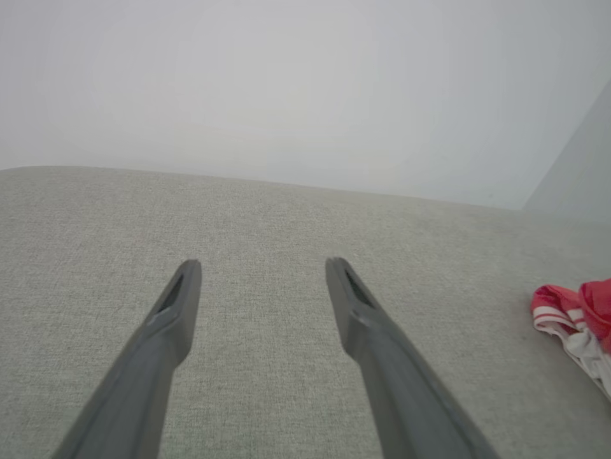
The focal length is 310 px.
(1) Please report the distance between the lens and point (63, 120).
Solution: 46.5 centimetres
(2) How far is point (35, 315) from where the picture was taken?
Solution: 19.5 centimetres
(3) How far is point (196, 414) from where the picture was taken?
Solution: 17.4 centimetres
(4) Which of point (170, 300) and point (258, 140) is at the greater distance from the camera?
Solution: Point (258, 140)
